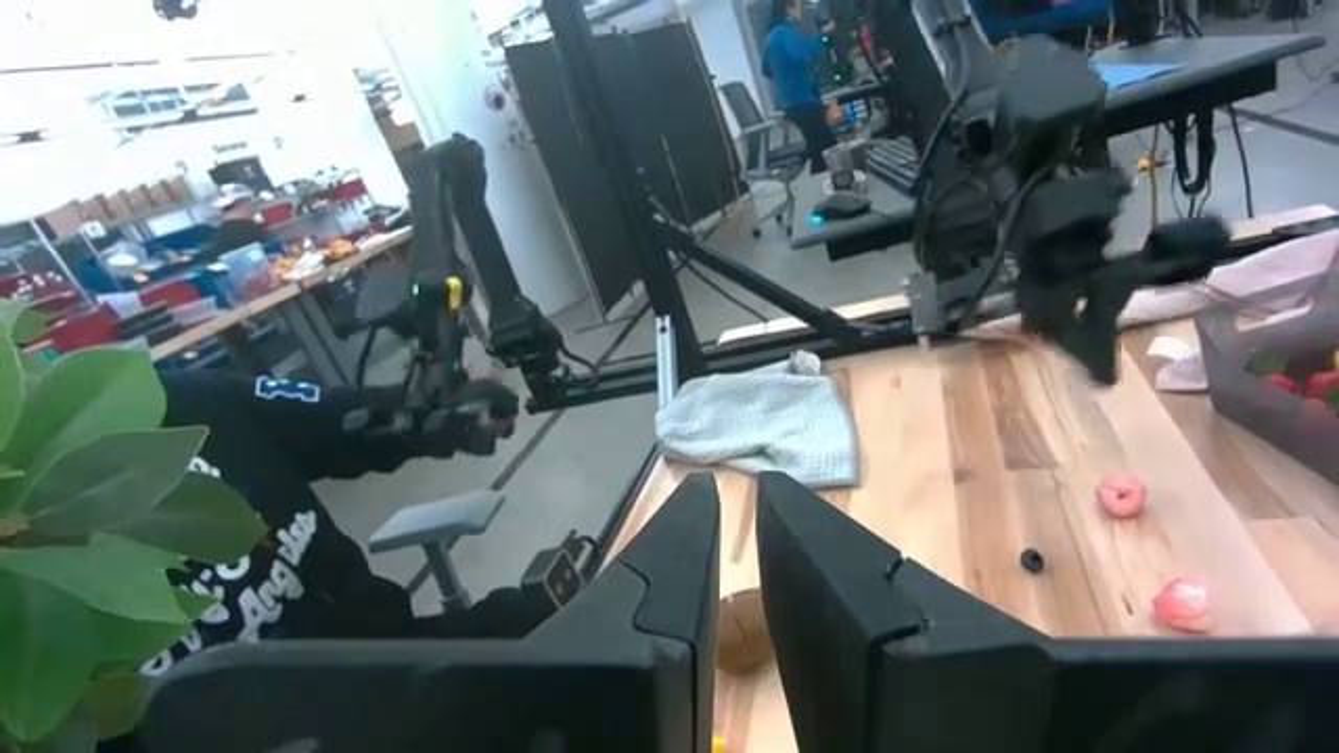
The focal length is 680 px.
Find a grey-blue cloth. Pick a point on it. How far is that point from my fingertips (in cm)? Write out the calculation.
Where the fingertips would meet: pixel (738, 498), depth ≈ 10.9 cm
Grey-blue cloth: pixel (756, 421), depth ≈ 76.5 cm
Ahead = object depth − fingertip depth = 76.5 − 10.9 = 65.6 cm
Right of the fingertips ≈ 8.4 cm
Down from the fingertips ≈ 2.5 cm
Total distance = √(ahead² + right² + down²) = √(65.6² + 8.4² + 2.5²) = 66.2 cm
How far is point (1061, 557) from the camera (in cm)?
47.2
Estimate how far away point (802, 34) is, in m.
3.757
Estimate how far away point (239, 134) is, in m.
4.200
